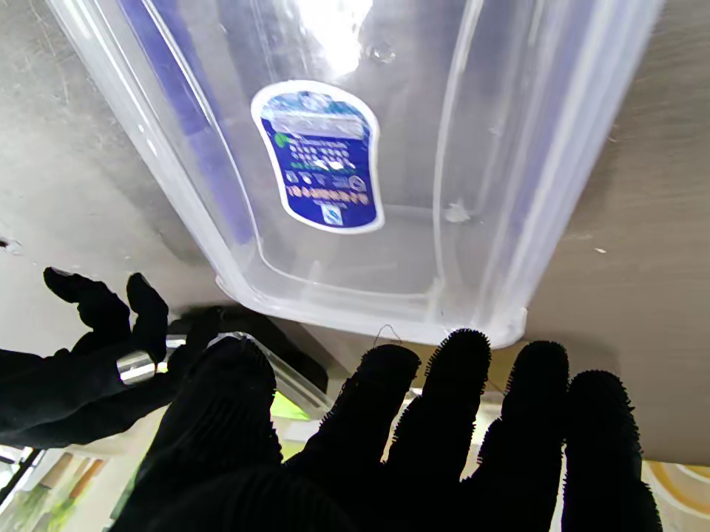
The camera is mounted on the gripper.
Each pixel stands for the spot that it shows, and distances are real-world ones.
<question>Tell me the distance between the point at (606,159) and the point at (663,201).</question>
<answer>It's about 3.7 cm.</answer>
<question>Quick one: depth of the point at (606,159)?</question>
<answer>17.4 cm or so.</answer>
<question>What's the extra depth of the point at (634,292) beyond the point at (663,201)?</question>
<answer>Something like 5.3 cm.</answer>
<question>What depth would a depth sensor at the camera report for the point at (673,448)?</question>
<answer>About 38.5 cm.</answer>
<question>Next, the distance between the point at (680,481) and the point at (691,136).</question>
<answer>It's about 41.9 cm.</answer>
